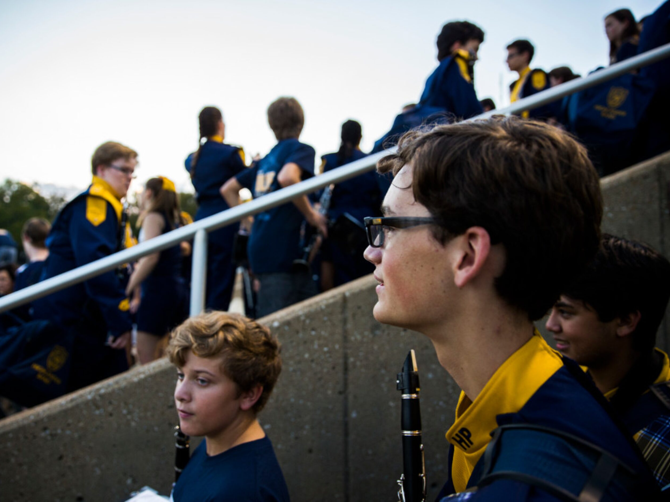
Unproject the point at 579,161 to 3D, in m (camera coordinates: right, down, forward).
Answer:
(0.51, -0.19, 1.13)

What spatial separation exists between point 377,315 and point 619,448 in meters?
0.54

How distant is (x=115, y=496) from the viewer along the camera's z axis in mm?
2858

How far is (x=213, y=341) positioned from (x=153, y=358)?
1964mm

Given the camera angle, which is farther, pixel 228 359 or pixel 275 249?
pixel 275 249

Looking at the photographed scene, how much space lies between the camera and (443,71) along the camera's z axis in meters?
3.64

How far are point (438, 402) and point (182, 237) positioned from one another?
1666mm

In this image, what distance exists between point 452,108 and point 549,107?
1.21 metres

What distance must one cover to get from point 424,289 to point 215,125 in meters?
3.56

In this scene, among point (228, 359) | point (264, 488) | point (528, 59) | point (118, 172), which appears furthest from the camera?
point (528, 59)

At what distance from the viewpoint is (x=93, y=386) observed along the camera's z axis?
295cm

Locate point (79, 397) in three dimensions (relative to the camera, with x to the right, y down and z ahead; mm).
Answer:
(-1374, 789, 2912)

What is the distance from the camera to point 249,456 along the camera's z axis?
6.58 feet

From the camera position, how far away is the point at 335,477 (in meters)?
2.91

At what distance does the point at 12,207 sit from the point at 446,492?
1682 inches

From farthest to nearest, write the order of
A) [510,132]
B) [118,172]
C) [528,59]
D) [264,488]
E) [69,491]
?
[528,59] → [118,172] → [69,491] → [264,488] → [510,132]

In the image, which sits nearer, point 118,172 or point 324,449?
point 324,449

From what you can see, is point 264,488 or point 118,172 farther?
point 118,172

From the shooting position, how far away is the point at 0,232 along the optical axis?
7.71 m

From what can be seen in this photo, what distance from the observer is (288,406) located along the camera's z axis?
9.56ft

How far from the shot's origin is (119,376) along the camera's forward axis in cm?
295

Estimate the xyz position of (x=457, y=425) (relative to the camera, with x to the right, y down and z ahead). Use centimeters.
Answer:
(26, 37, 114)

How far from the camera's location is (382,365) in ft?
9.67
